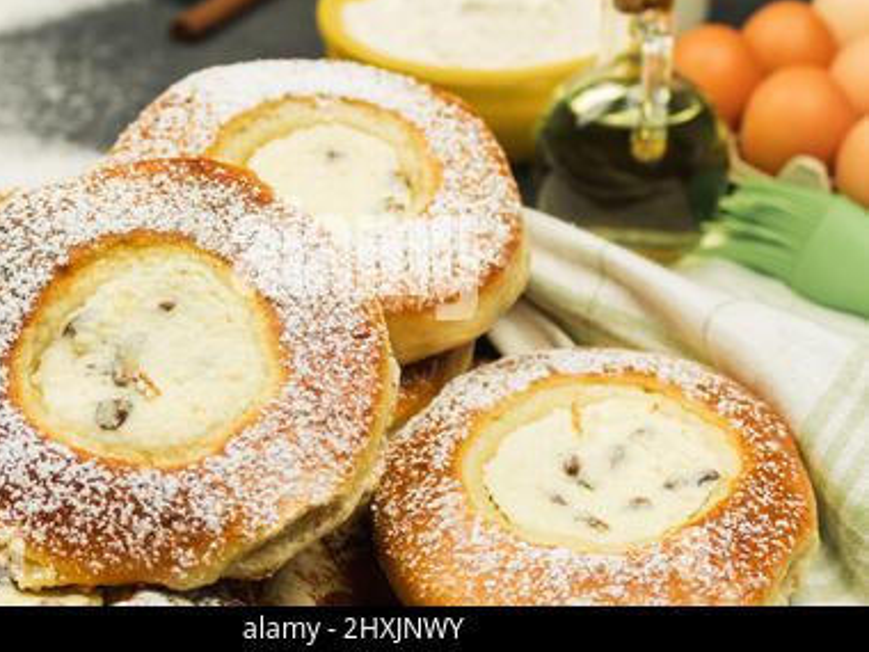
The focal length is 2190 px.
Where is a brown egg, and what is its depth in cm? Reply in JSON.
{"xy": [794, 117], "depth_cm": 78.1}
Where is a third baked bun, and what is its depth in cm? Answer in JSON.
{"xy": [593, 488], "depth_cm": 58.0}
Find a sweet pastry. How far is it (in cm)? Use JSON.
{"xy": [142, 380], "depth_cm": 56.3}
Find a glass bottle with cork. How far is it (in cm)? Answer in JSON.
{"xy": [634, 120], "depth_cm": 72.3}
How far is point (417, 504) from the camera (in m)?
0.58
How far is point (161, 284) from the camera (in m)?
0.58
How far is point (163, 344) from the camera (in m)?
0.57
